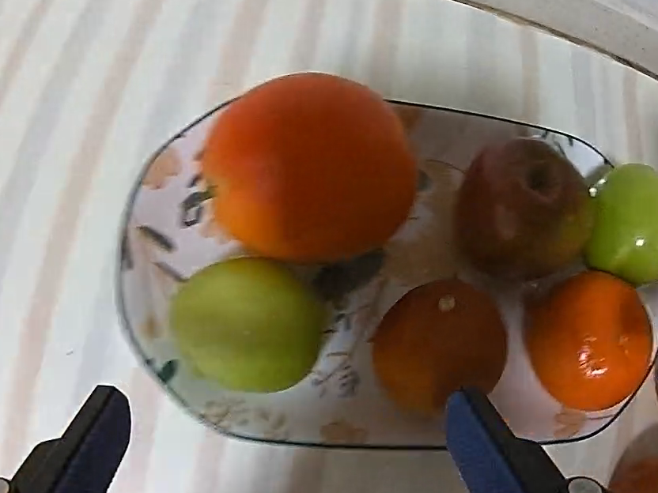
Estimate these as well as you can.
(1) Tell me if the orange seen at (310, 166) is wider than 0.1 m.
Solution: No
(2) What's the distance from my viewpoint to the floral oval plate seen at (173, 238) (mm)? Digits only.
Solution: 219
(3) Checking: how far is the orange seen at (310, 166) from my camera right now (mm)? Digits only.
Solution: 161
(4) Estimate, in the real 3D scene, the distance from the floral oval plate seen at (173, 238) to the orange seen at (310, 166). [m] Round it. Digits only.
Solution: 0.09
